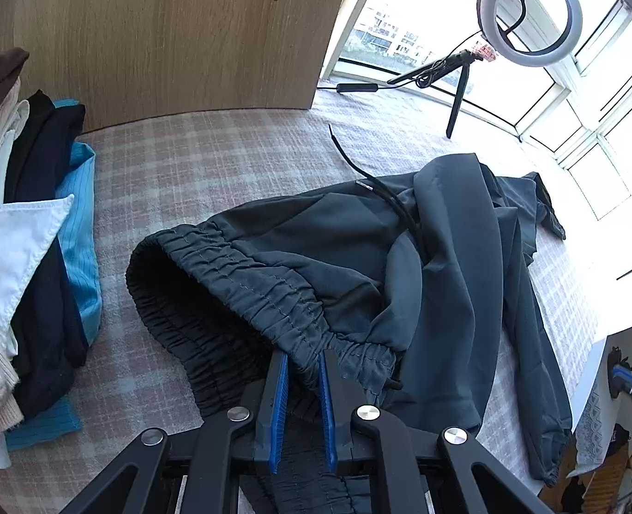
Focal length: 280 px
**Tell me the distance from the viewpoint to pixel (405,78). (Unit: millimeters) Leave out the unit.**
471

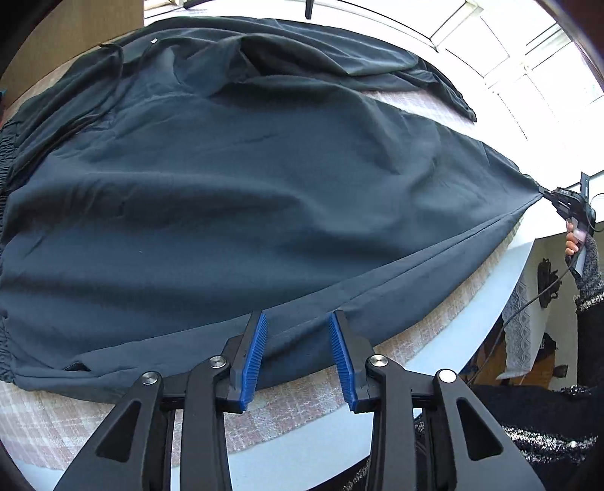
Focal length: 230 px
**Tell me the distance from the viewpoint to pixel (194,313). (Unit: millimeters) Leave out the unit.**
127

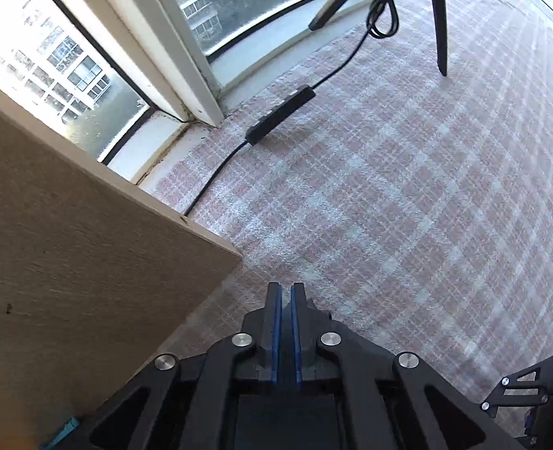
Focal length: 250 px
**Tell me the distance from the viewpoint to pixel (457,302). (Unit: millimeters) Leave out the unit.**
162

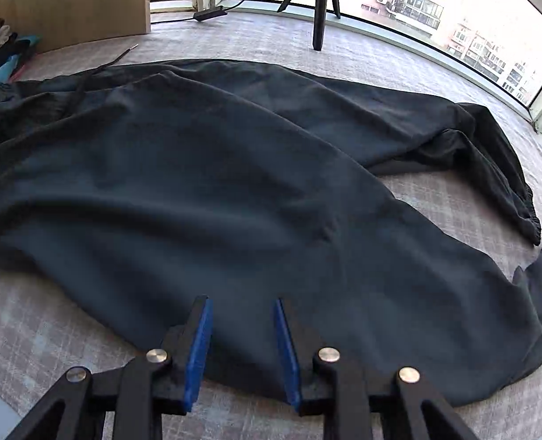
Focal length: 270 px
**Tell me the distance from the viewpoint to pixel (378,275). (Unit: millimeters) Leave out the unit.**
177

